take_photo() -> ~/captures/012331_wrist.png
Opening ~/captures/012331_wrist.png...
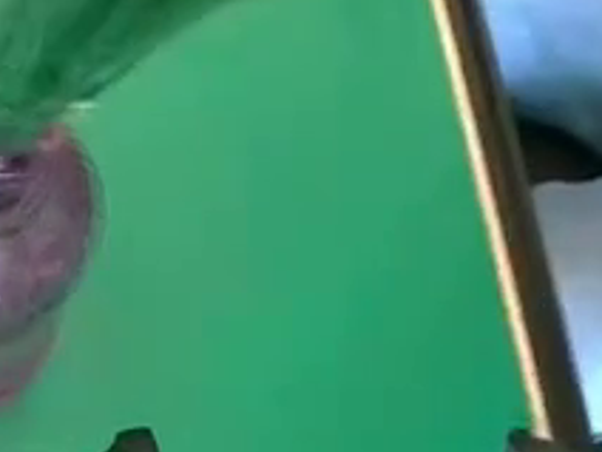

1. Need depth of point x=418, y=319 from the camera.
33.9 cm, roughly.
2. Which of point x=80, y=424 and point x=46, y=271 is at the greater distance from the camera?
Probably point x=80, y=424.
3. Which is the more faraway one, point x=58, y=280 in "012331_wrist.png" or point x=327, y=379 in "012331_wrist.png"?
I think point x=327, y=379 in "012331_wrist.png".
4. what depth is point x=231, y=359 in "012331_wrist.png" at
It's roughly 30.2 cm from the lens.
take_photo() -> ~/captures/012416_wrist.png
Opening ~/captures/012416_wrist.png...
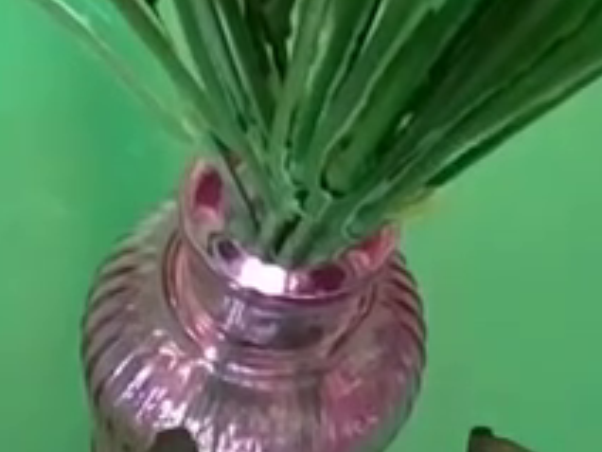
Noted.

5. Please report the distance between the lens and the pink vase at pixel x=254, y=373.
Roughly 13.5 cm from the viewpoint.
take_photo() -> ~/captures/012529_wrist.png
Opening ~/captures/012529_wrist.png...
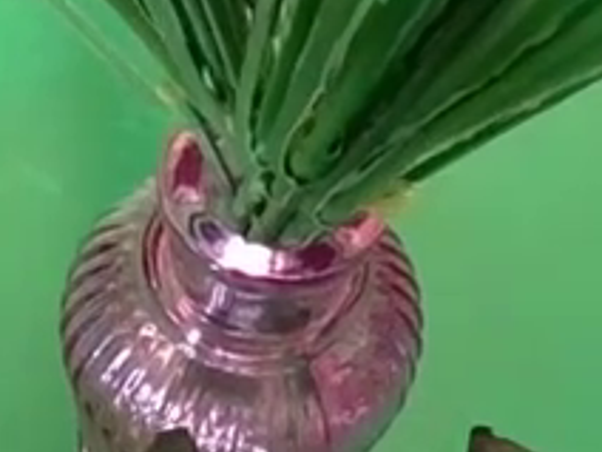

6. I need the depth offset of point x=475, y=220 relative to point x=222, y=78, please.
About 17.2 cm further away.
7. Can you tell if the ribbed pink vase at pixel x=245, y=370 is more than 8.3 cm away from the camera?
yes
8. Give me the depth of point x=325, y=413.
Somewhere near 13.9 cm.
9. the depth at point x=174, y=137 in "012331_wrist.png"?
Estimated at 32.9 cm.
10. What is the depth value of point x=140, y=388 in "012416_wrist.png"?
14.2 cm from the camera.
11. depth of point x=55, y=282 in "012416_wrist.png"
Estimated at 24.7 cm.
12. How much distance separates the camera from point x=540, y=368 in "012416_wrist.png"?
Looks like 25.5 cm.
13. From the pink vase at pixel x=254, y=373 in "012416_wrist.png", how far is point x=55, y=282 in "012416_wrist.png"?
It's about 12.6 cm.
